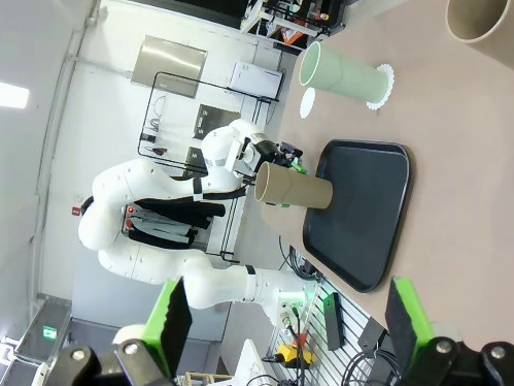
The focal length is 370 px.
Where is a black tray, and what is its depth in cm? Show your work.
Location: (351, 235)
Opposite edges: (340, 276), (372, 142)
Apparent size = √((372 − 340)² + (276 − 142)²) = 138 px
True size ≈ 26.5 cm
Distance = focal length × true size / apparent size = 370 × 26.5 / 138 = 71.1 cm
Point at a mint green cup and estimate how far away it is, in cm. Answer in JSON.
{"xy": [326, 70], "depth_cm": 64.0}
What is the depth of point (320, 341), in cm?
98.7
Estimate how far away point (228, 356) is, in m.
4.219
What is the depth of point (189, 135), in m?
4.487
